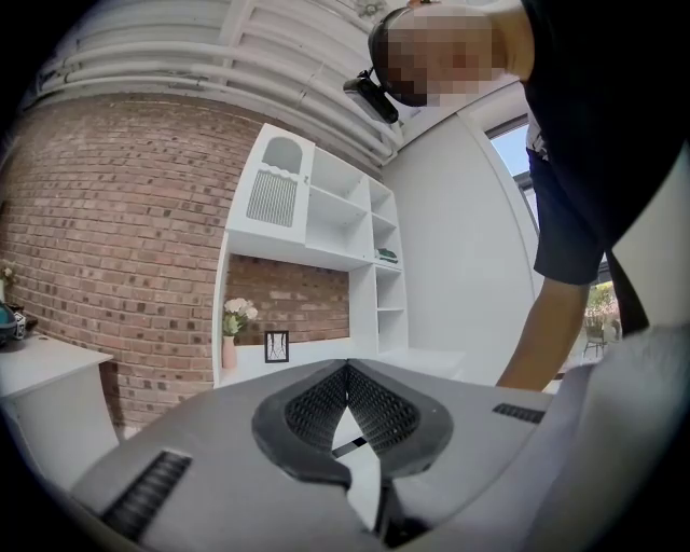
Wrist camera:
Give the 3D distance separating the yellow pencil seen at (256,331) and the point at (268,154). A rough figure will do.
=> No yellow pencil visible
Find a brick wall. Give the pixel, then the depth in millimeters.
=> (305,299), 989 mm
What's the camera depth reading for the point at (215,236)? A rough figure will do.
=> 728 mm
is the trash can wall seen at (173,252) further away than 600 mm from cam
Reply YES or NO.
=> Not in view
